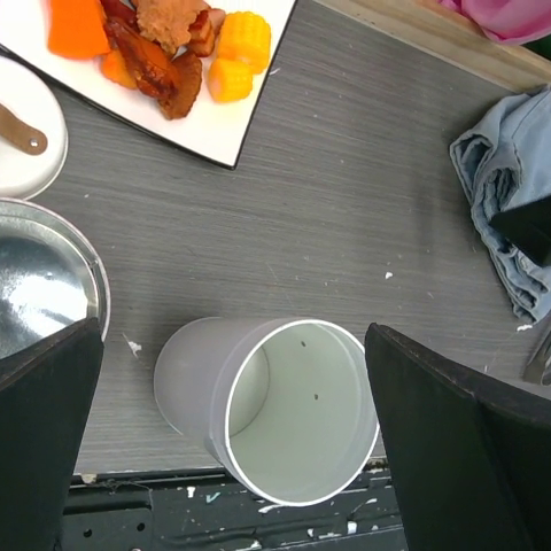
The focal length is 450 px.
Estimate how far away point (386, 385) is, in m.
0.129
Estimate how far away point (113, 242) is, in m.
0.366
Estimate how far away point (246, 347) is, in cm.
24.9
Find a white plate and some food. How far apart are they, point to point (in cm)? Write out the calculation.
White plate: pixel (211, 132), depth: about 38.8 cm
Food: pixel (230, 77), depth: about 37.5 cm
Gap across the image: about 4.5 cm
Depth gap = 38.8 - 37.5 = 1.3 cm
Total distance = sqrt(gap across the image^2 + depth gap^2) = sqrt(4.5^2 + 1.3^2) = 4.7 cm
